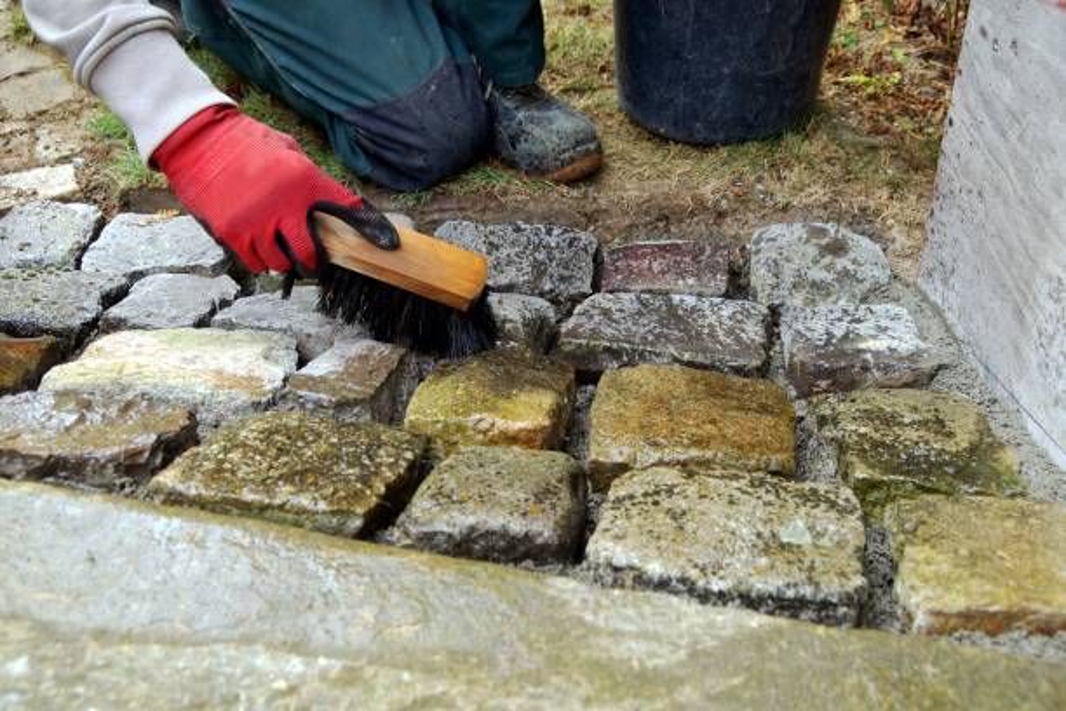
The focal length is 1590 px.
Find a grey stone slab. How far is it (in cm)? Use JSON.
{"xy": [735, 542], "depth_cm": 96.4}
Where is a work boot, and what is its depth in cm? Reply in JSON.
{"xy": [542, 135], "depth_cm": 145.3}
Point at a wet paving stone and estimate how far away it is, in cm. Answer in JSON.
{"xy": [298, 473], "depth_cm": 102.2}
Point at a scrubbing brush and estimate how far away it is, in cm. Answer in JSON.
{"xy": [403, 284], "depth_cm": 116.5}
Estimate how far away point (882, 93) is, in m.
1.599
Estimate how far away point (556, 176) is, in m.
1.456
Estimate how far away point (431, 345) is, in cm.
120.7
